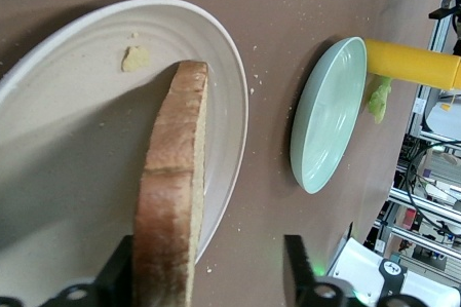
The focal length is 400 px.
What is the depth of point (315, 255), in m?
0.729
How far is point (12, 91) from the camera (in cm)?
14.7
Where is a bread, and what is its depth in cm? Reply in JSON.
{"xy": [169, 201], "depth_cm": 13.1}
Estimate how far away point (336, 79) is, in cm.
49.9
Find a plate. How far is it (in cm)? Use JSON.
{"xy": [332, 94], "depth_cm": 50.9}
